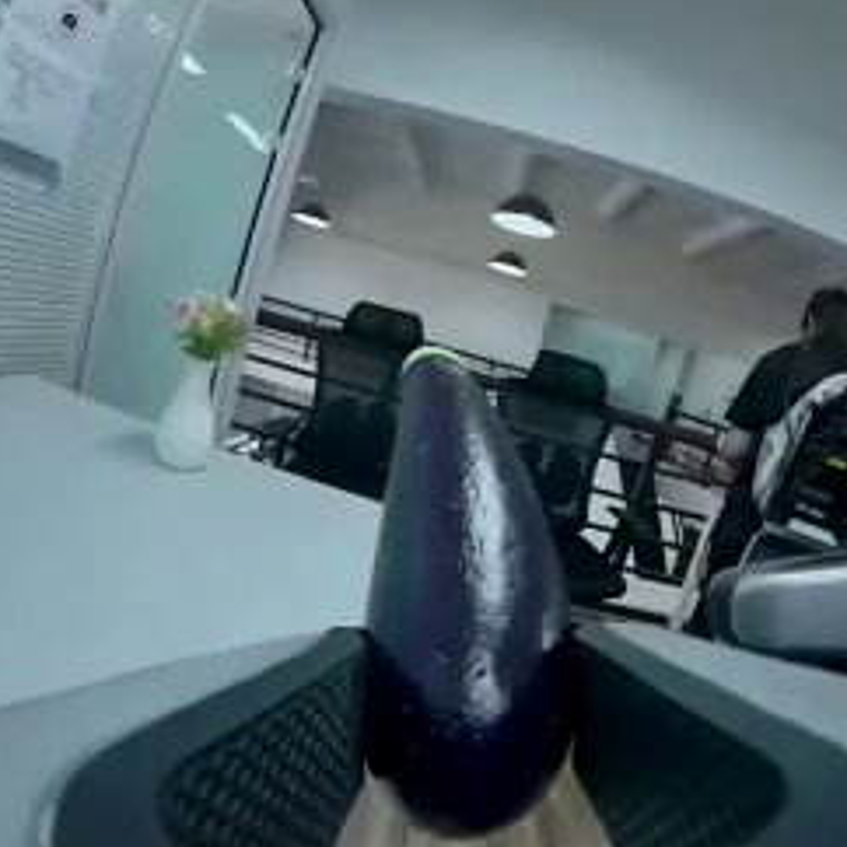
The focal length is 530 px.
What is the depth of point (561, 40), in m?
2.508
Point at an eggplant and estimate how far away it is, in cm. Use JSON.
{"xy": [463, 603], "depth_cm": 9.6}
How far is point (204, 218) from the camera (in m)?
1.901
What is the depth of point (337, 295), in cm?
423.7
